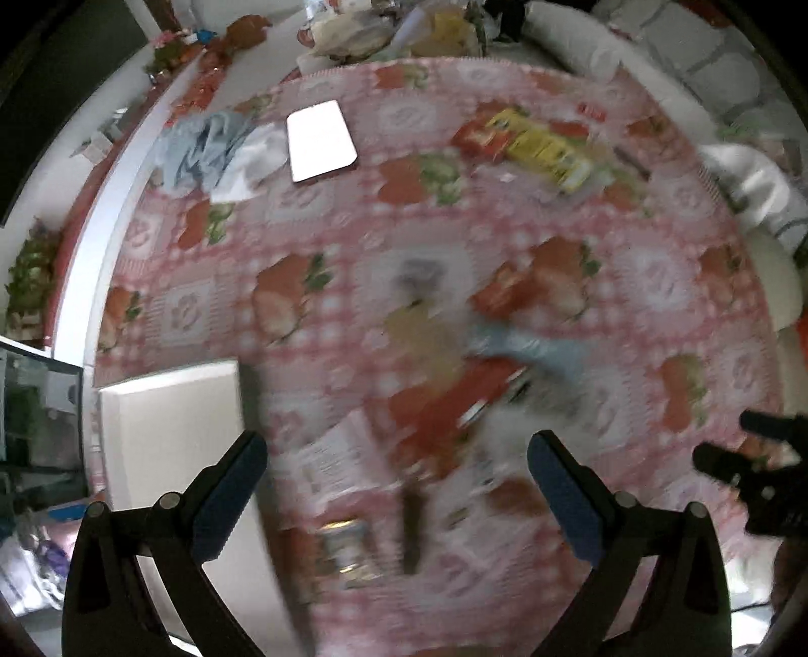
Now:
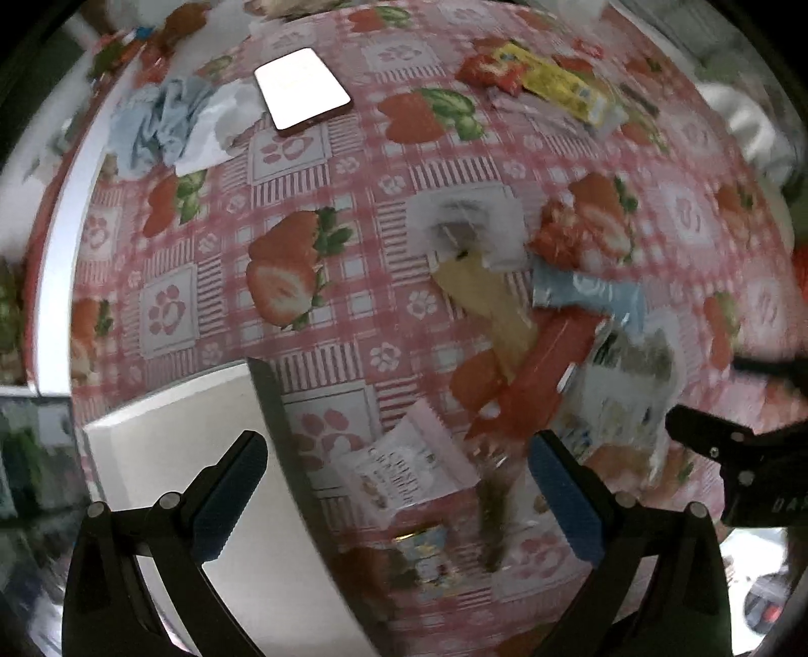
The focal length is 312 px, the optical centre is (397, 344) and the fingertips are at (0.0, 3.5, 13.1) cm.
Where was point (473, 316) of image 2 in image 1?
[413, 355]
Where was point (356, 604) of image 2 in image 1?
[285, 583]
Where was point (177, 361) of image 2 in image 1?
[187, 353]
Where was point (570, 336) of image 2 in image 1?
[487, 380]
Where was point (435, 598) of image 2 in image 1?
[352, 591]
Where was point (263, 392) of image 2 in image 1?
[246, 387]
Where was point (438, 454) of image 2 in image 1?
[364, 454]
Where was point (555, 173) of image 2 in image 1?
[519, 237]
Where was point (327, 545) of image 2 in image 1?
[271, 522]
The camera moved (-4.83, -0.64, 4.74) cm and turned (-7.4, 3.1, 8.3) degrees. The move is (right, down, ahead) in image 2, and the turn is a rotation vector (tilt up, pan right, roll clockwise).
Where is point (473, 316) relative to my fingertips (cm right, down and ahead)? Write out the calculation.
Same point in image 1: (413, 355)
Lens distortion: small
Without the rotation = (413, 355) rotated by (7.4, -3.1, -8.3) degrees = (395, 314)
Parallax in x = 395 - 473 = -78 px
Pixels from centre = 395 - 397 = -2 px
Depth = (focal length * move right - pixels from centre * move ahead) / parallax = (312 * (-4.83) - (-2) * 4.74) / (-78) = (-1506.96 - (-9.48)) / (-78) = -1497.48 / (-78) = 19.2 cm
Right of the camera = (x - centre x) * depth / focal length = (473 - 397) * 19.2 / 312 = 4.7 cm
Down from the camera = (y - centre y) * depth / focal length = (316 - 344) * 19.2 / 312 = -1.7 cm
Offset = (right, down, depth) - fingertips = (4.7, -1.7, 19.2) - (0.0, 3.5, 13.1) = (4.7, -5.2, 6.1) cm
Between the fingers? no
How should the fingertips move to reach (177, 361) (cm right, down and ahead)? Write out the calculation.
Same point in image 1: (187, 353)
Lens distortion: too large to triangulate
Depth ~ 20.1 cm
Right of the camera ~ -17.4 cm
Down from the camera ~ 1.4 cm
Offset = (right, down, depth) - fingertips = (-17.4, 1.4, 20.1) - (0.0, 3.5, 13.1) = (-17.4, -2.1, 7.0) cm
Between the fingers? no
